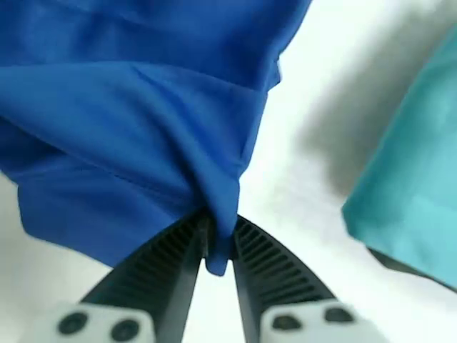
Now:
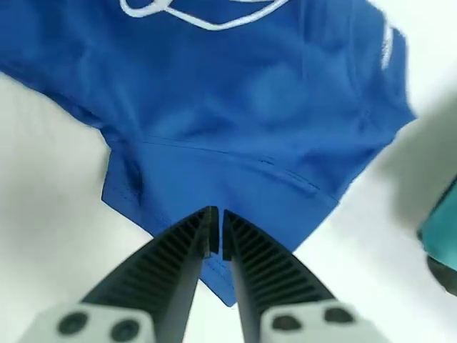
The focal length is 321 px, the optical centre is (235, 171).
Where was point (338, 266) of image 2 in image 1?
hidden
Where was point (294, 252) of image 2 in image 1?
hidden
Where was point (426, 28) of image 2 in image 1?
out of view
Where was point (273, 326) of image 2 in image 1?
on the gripper
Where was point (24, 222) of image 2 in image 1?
out of view
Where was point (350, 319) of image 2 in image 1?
on the gripper
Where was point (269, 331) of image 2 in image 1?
on the gripper
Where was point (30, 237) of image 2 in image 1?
out of view
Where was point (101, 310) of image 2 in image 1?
on the gripper
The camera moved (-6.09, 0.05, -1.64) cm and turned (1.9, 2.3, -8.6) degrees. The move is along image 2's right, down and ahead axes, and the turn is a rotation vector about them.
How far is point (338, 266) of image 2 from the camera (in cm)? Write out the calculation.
Match in image 1: hidden, so can't triangulate
Depth ≈ 23.0 cm
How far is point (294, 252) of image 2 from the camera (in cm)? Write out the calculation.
Match in image 1: hidden, so can't triangulate
Depth ≈ 22.7 cm
